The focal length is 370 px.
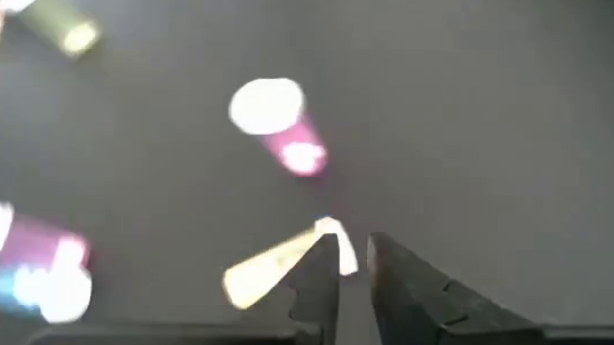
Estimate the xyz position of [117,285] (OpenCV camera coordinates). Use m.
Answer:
(-0.119, 0.071, 0.232)

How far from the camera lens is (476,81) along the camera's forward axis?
20.9cm

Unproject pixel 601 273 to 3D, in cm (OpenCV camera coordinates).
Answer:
(12.7, 4.4, 15.3)

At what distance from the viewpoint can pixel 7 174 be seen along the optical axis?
312 mm

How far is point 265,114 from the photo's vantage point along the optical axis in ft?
0.559

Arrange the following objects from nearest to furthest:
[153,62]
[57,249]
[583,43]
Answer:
[583,43]
[57,249]
[153,62]

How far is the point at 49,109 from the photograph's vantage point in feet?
1.083

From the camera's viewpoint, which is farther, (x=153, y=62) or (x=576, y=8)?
(x=153, y=62)

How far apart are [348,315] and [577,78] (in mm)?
172

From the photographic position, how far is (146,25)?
1.090 ft

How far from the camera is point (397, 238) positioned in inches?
7.39

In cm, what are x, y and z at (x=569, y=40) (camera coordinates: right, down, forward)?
(14.5, -7.3, 20.1)

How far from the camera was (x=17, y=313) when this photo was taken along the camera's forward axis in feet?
0.812

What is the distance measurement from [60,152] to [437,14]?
30.3 centimetres

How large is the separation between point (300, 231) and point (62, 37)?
29.1 cm

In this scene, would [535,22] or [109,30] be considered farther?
[109,30]

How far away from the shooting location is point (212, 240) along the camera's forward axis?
0.223 metres

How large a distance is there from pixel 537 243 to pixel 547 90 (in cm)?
8.4

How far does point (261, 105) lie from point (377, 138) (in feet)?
0.250

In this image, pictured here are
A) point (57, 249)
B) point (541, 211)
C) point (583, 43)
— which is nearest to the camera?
point (541, 211)

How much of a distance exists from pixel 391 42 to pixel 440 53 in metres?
0.033

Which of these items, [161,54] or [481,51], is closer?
[481,51]

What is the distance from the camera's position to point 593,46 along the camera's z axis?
0.195 meters
